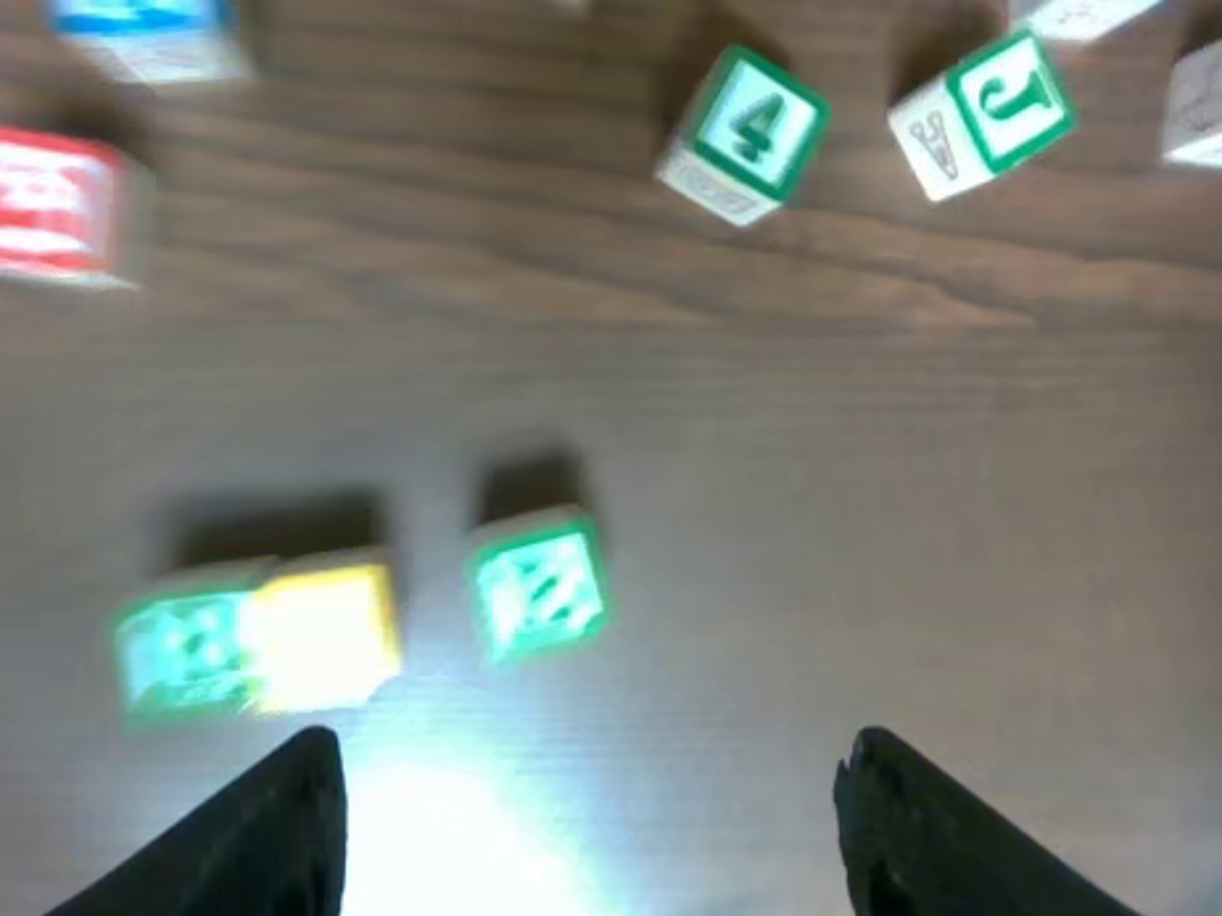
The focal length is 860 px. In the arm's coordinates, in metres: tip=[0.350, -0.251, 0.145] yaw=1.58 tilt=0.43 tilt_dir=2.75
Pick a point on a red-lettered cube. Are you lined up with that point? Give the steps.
Red-lettered cube: pixel (35, 194)
Spot straight below the gripper: (494, 578)
Offset right in the image ≈ -0.104 m
Offset up in the image ≈ 0.090 m
Image right, in the arm's axes = (cos(yaw), sin(yaw)) = (cos(1.58), sin(1.58)) = (-0.009, 1.000)
Image up, in the arm's axes = (-sin(yaw), cos(yaw)) = (-1.000, -0.009)
Move = offset right × image right + offset up × image up = -0.104 × (-0.009, 1.000) + 0.090 × (-1.000, -0.009) = (-0.089, -0.105) m
Target = tip + move = (0.350, -0.251) + (-0.089, -0.105) = (0.261, -0.356) m
Distance to move = √((-0.089)² + (-0.105)²) = 0.138 m
Lined up (within 0.02 m)? 0.138 ≥ 0.02, so no
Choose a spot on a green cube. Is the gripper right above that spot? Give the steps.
Green cube: pixel (539, 584)
Spot straight below the gripper: (494, 578)
Offset right in the image ≈ 0.011 m
Offset up in the image ≈ -0.002 m
Image right, in the arm's axes = (cos(yaw), sin(yaw)) = (cos(1.58), sin(1.58)) = (-0.009, 1.000)
Image up, in the arm's axes = (-sin(yaw), cos(yaw)) = (-1.000, -0.009)
Move = offset right × image right + offset up × image up = 0.011 × (-0.009, 1.000) + (-0.002) × (-1.000, -0.009) = (0.002, 0.011) m
Target = tip + move = (0.350, -0.251) + (0.002, 0.011) = (0.352, -0.240) m
Distance to move = √(0.002² + 0.011²) = 0.011 m
Lined up (within 0.02 m)? 0.011 < 0.02, so yes
